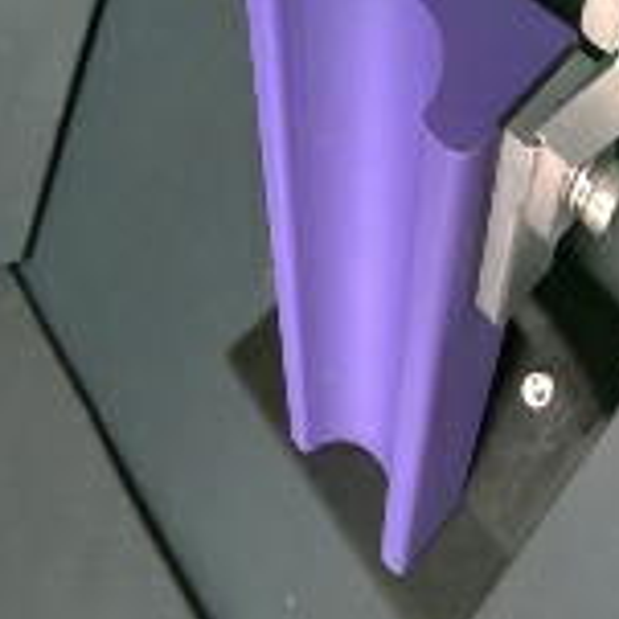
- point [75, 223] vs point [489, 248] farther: point [75, 223]
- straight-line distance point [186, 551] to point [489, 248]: 10 inches
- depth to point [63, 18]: 14 inches
